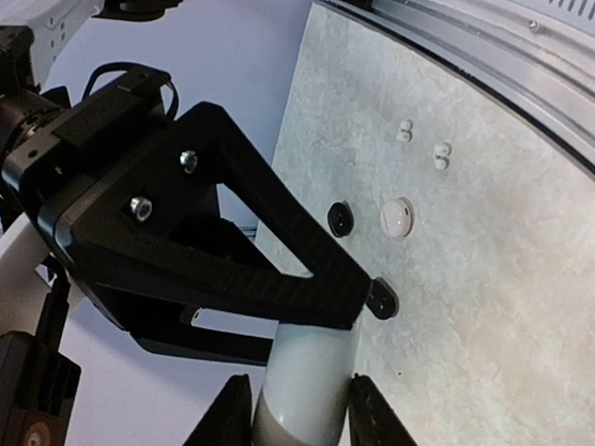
closer: pixel <15, 296> or pixel <258, 66> - pixel <15, 296>
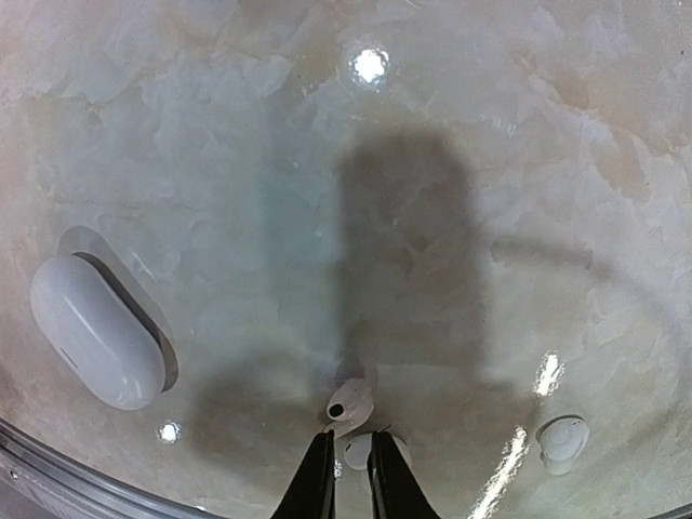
closer: pixel <56, 240> or pixel <186, 431> - pixel <56, 240>
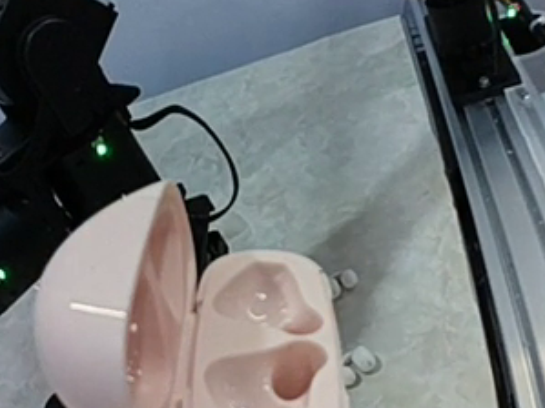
closer: pixel <489, 235> or pixel <62, 117> - pixel <62, 117>
